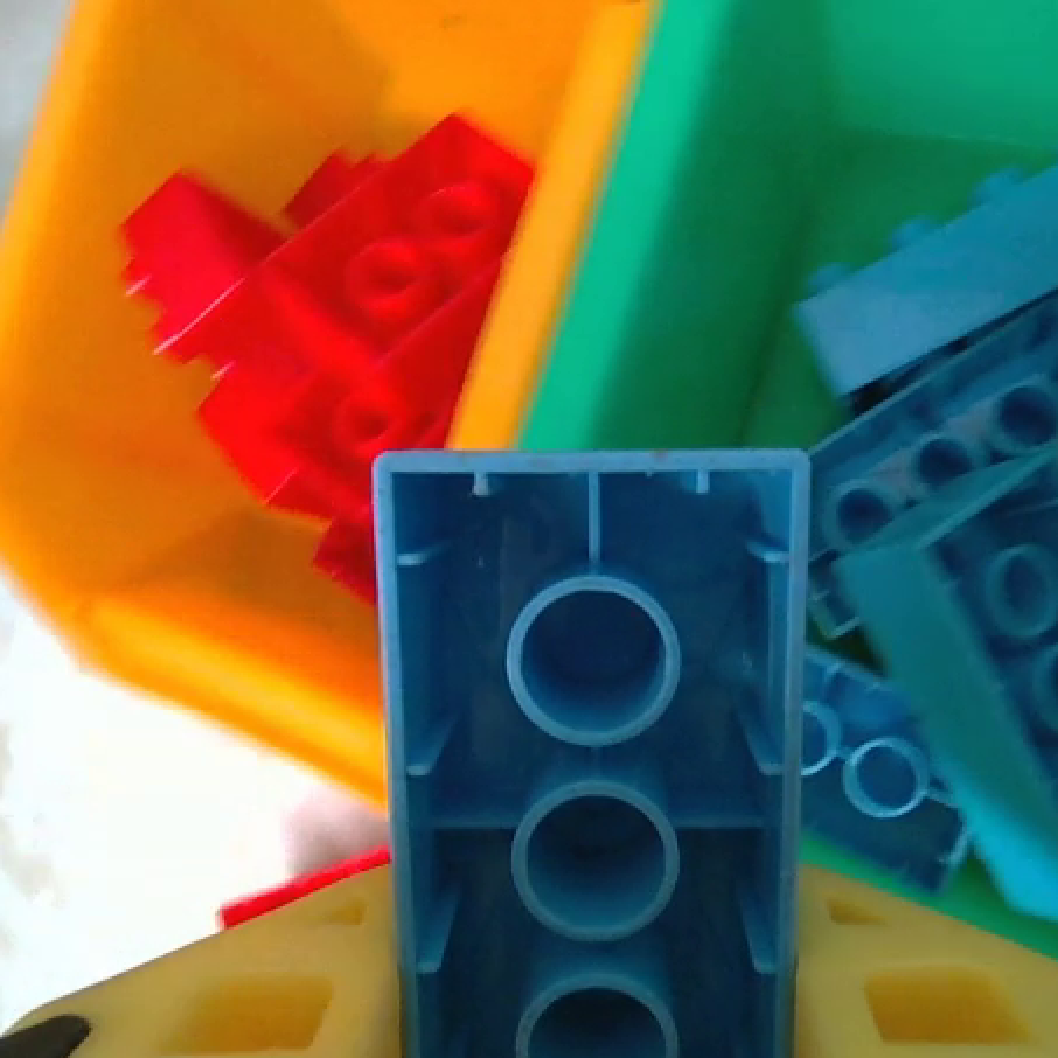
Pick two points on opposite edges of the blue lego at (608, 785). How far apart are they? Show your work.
Real size ≈ 3.0 cm
Endpoints: (391, 785), (797, 785)
Apparent size = 797 − 391 = 406 px
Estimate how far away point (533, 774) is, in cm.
7.8
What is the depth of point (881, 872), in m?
0.156
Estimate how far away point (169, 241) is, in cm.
17.6
